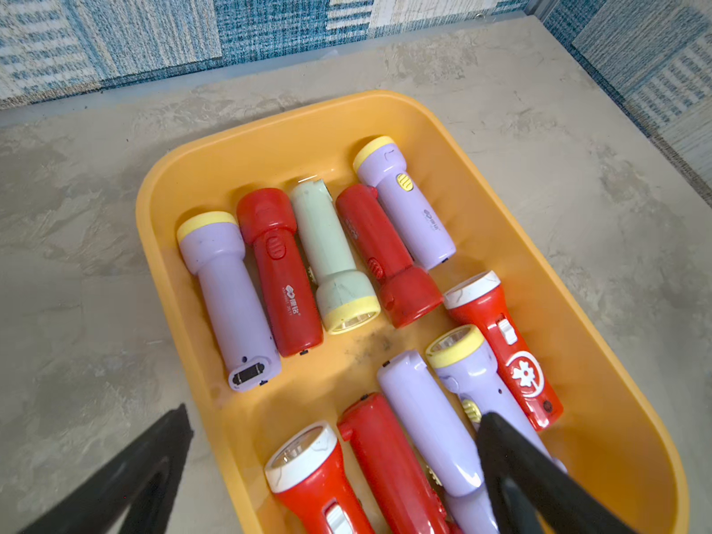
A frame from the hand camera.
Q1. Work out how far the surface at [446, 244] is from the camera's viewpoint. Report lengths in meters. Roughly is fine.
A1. 0.26 m, roughly.

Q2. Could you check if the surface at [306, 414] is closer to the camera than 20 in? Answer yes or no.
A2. Yes.

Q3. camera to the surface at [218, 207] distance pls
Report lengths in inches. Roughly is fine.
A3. Depth: 9 in.

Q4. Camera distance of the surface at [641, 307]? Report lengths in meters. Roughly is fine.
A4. 0.33 m from the camera.

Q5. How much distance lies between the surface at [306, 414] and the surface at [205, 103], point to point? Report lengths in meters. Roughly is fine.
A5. ~0.30 m

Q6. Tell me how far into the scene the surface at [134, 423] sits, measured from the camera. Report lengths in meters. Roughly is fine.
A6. 0.19 m or so.

